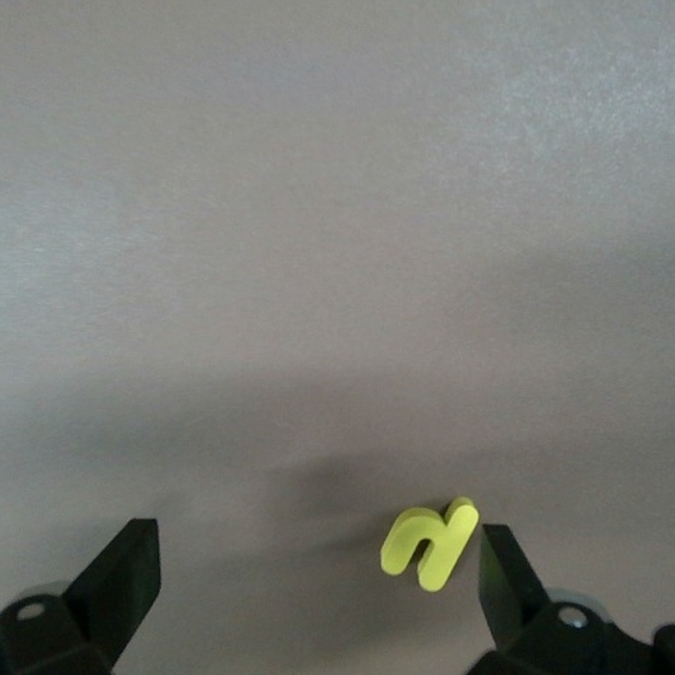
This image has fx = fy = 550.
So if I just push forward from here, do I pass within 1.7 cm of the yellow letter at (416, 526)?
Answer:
Nope
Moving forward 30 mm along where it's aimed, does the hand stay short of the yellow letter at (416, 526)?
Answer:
Nope
